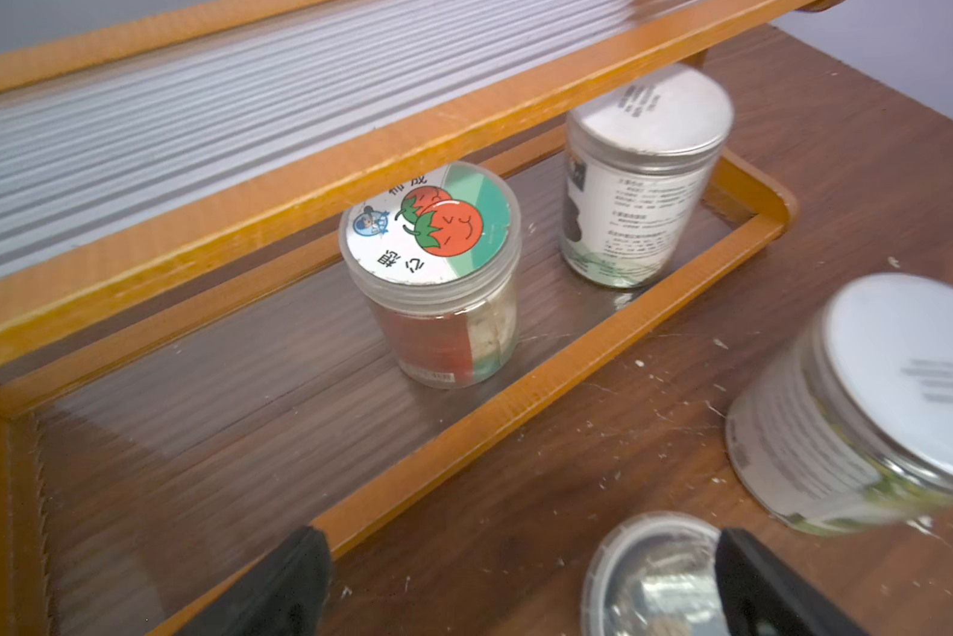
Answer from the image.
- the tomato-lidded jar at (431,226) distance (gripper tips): 5.2 inches.
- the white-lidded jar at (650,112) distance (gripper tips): 7.8 inches.
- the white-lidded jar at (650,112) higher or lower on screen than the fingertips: Higher.
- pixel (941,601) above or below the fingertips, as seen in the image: Below.
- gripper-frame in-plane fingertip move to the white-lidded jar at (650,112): Right by 2.8 inches and up by 3.0 inches.
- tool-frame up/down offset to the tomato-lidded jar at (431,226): Up by 1.3 inches.
